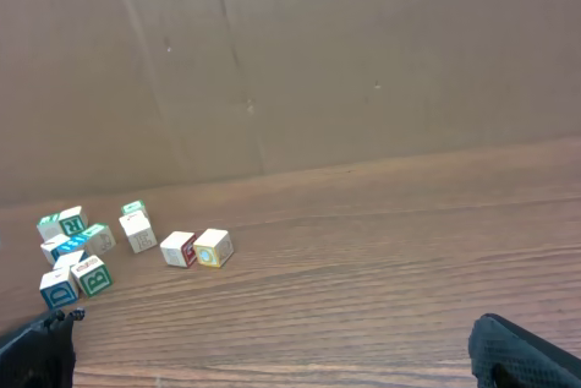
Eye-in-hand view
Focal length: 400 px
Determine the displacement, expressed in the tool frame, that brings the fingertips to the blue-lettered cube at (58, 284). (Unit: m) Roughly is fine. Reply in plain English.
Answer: The hand-frame displacement from the fingertips to the blue-lettered cube at (58, 284) is 0.24 m left, 0.20 m down and 0.27 m forward.
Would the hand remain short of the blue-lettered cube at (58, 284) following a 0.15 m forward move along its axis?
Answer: Yes
